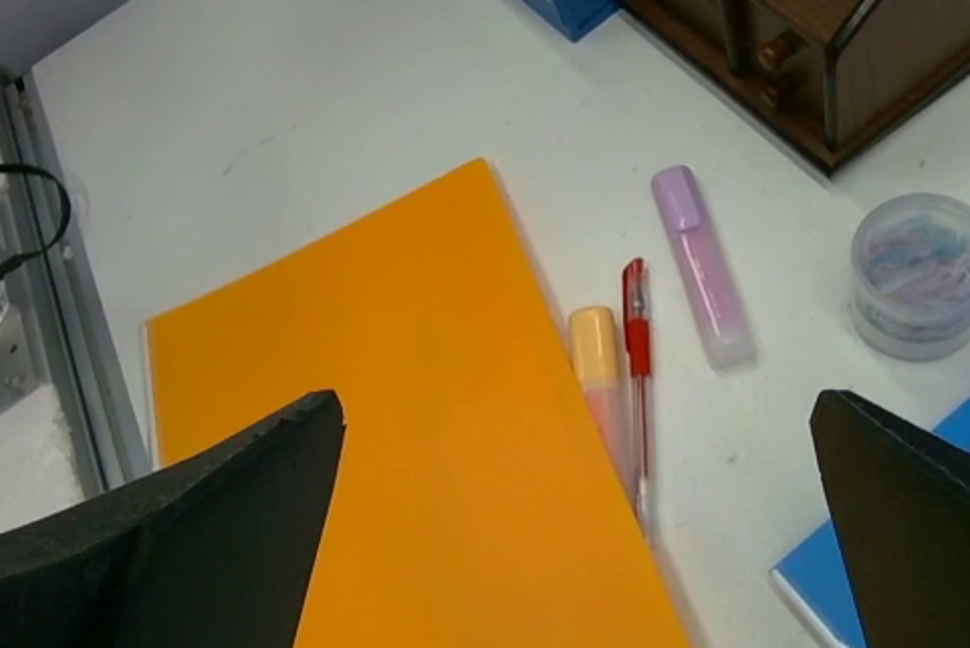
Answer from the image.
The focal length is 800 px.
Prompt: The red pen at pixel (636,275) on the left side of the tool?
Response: no

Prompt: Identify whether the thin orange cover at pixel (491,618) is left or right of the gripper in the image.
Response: Looks like left.

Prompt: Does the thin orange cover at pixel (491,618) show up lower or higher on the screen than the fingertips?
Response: The thin orange cover at pixel (491,618) is lower in the photo.

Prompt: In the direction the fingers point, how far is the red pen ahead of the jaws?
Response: Close to 19.7 centimetres.

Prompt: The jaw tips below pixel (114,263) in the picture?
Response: Yes.

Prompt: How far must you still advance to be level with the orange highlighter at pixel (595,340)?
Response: The orange highlighter at pixel (595,340) is 16.0 centimetres ahead.

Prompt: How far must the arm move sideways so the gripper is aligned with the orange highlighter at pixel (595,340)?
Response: About 0.9 centimetres right.

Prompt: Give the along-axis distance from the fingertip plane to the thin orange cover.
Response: The thin orange cover: 4.1 centimetres.

